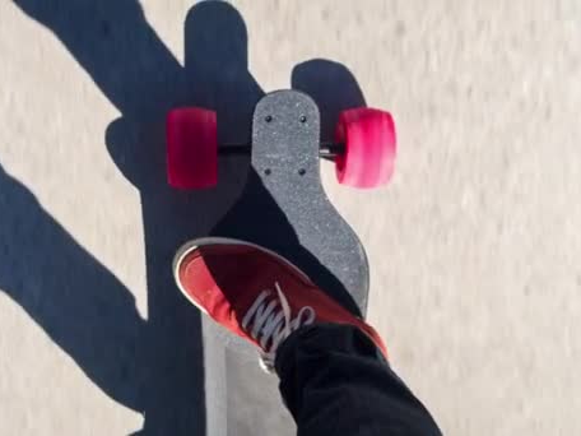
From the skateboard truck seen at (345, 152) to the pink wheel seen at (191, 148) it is 15.7 centimeters.
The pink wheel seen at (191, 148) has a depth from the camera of 112.5 centimeters.
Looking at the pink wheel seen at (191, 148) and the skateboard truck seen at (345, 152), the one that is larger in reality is the skateboard truck.
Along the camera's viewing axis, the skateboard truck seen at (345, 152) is 112.2 centimeters out.
